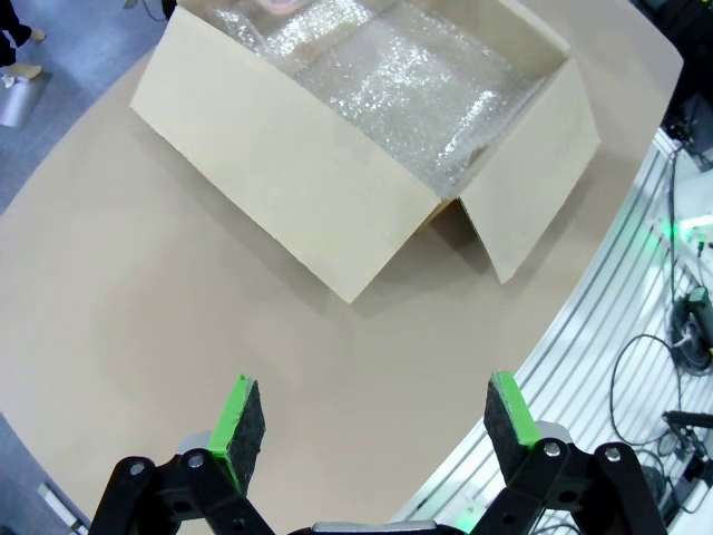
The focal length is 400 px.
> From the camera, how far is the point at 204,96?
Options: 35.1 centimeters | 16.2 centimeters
35.1 centimeters
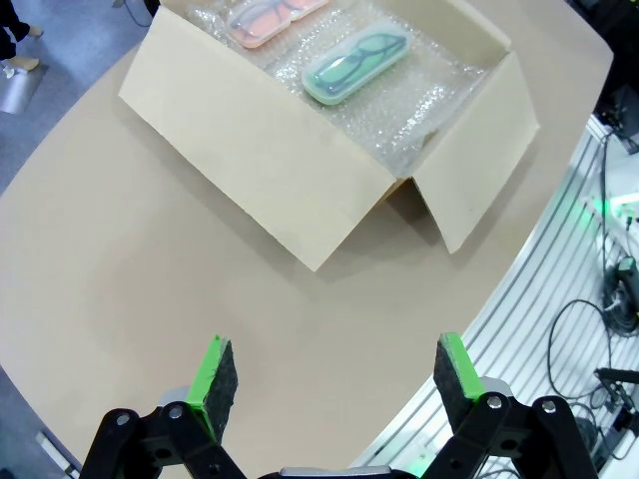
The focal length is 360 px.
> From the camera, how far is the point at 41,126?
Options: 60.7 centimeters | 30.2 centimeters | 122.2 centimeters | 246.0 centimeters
122.2 centimeters
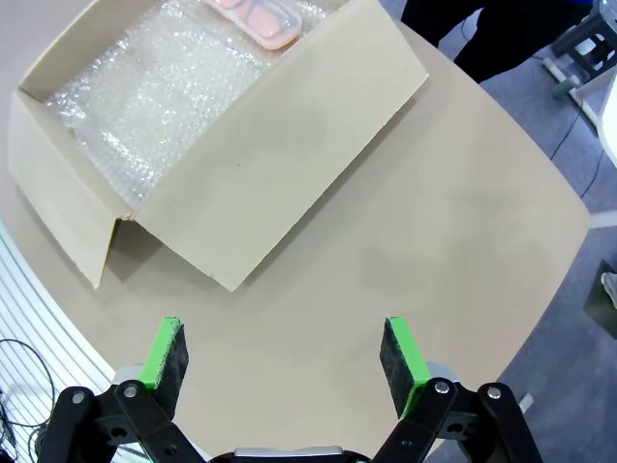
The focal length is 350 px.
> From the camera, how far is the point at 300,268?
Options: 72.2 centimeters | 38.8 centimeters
38.8 centimeters
